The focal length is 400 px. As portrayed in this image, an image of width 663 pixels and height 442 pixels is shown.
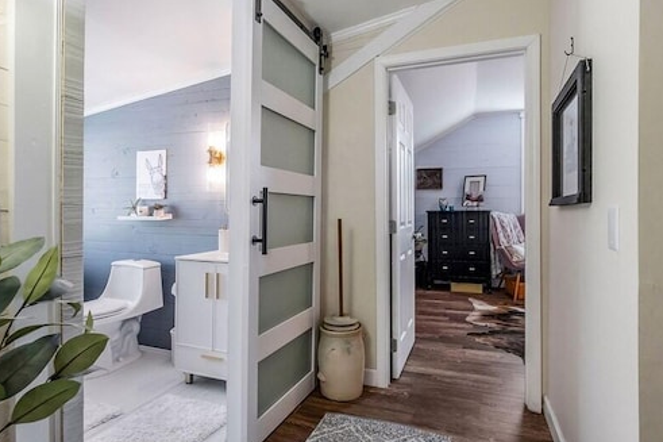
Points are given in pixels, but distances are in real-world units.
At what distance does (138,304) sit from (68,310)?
6.73 feet

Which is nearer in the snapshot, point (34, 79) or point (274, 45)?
point (34, 79)

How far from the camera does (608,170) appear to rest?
1.21 metres

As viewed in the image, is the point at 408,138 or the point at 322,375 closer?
the point at 322,375

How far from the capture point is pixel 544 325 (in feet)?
7.39

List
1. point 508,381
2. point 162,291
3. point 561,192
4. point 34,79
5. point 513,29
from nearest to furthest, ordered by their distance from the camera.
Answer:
point 34,79
point 561,192
point 513,29
point 508,381
point 162,291

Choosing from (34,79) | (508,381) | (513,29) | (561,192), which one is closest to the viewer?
(34,79)

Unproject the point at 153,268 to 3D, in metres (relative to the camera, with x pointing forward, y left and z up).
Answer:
(3.08, 1.37, -0.36)

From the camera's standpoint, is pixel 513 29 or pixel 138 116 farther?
pixel 138 116

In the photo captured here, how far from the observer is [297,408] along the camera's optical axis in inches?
91.3

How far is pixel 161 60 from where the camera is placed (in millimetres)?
2798

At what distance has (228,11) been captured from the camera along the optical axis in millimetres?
2306

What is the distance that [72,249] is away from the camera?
1.06 metres

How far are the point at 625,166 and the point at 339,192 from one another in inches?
69.3

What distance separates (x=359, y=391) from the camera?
2.45 meters

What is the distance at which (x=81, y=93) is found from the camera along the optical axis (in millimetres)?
1071

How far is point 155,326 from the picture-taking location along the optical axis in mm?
3221

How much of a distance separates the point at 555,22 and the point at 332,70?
1289mm

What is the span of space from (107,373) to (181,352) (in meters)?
0.64

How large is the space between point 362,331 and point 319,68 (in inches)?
66.8

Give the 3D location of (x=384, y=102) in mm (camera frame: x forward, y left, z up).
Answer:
(2559, -333, 758)

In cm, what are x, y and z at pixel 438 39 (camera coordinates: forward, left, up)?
(244, -65, 110)

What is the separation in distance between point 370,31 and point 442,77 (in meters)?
1.61
